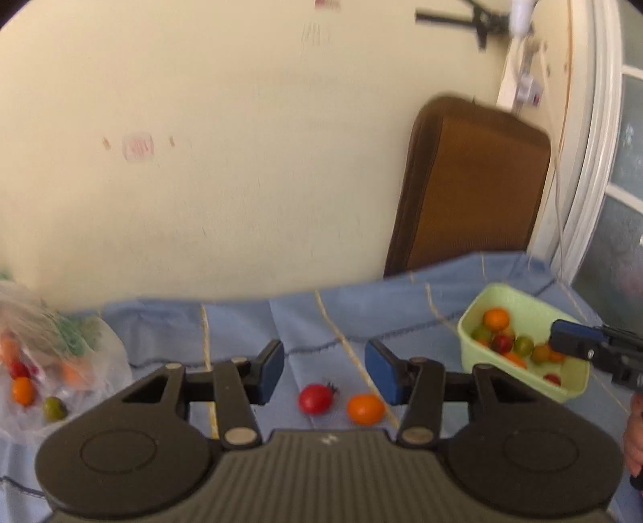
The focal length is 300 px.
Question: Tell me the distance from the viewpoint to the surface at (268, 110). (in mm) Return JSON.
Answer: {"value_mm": 296}

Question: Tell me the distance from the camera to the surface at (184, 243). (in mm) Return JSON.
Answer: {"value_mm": 343}

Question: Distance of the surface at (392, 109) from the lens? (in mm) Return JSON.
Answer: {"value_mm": 340}

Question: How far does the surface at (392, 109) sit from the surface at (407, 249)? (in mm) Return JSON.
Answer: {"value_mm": 207}

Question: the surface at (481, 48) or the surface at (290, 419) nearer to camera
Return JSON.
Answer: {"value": "surface at (290, 419)"}

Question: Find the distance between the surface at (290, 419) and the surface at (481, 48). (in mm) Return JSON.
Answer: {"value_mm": 559}

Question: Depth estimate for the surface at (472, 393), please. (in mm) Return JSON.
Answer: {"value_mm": 83}

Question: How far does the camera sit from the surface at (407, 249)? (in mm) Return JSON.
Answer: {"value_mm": 444}

